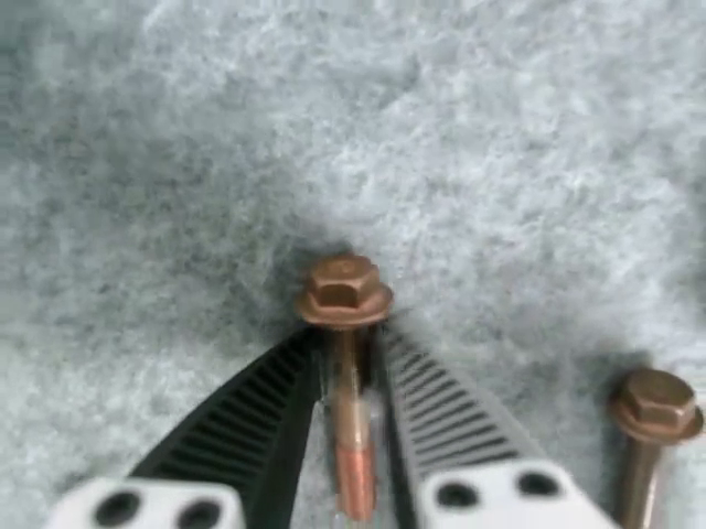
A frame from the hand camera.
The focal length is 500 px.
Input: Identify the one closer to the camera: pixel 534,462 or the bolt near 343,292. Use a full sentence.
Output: In the depth comparison of pixel 534,462 and the bolt near 343,292, the closer one is pixel 534,462.
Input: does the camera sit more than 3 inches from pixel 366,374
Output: yep
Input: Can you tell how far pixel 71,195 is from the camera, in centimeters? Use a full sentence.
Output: Pixel 71,195 has a depth from the camera of 11.0 centimeters.
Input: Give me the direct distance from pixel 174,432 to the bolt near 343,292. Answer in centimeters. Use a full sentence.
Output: A string stretched from pixel 174,432 to the bolt near 343,292 would measure 4.1 centimeters.
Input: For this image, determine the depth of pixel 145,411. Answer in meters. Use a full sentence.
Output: Pixel 145,411 sits 0.131 meters from the camera.
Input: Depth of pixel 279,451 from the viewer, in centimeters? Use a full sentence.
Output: The depth of pixel 279,451 is 9.2 centimeters.
